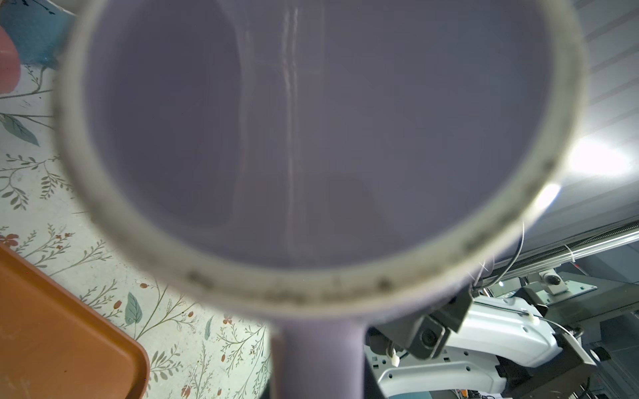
Q1. Which is further into the scene, pixel (x=519, y=322) or pixel (x=559, y=293)?
A1. pixel (x=559, y=293)

Q2. Hey, which is nearer the camera, pixel (x=401, y=380) or pixel (x=60, y=18)?
A2. pixel (x=60, y=18)

Q3. Give me the depth of pixel (x=84, y=338).
A3. ~21.1 centimeters

Q4. Taking depth into account, what's the distance between pixel (x=60, y=301) and pixel (x=60, y=18)?
A4. ~25.4 centimeters

Q5. At what distance from the camera does pixel (x=60, y=301) appear?
A5. ~20.5 centimeters

